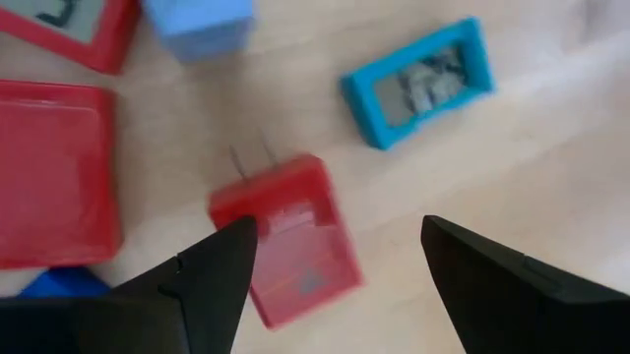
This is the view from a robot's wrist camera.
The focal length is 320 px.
If I exchange the positions of the red plastic block at <60, 227> and the light blue block at <202, 26>, which way does the red plastic block at <60, 227> travel in this photo, left or right? Answer in JSON. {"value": "right"}
Which half of the photo, right or left, would you crop off to get rid of the part of the red box at <103, 21>? Answer in JSON. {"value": "left"}
Working rightmost-first in the camera view, which should be grasped before the other, the light blue block at <202, 26> or the red plastic block at <60, 227>? Answer in JSON. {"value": "the light blue block"}
